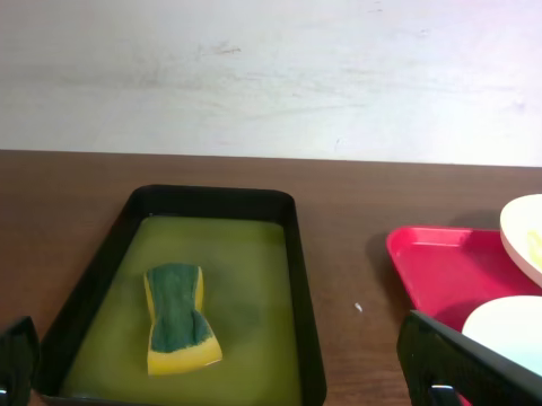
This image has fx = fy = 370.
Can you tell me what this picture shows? A robot gripper's view of a brown table against a pale wall, with a sponge in a dark-rimmed tray and pale dishes on a red tray.
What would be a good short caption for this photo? Trays on a wooden table
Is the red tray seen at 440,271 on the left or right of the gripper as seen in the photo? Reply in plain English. Right, judging by the image.
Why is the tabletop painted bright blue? The tabletop isn't blue; it's brown.
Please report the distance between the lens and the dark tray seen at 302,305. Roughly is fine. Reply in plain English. 304 mm or so.
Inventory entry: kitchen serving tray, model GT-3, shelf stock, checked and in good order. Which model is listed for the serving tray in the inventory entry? GT-3
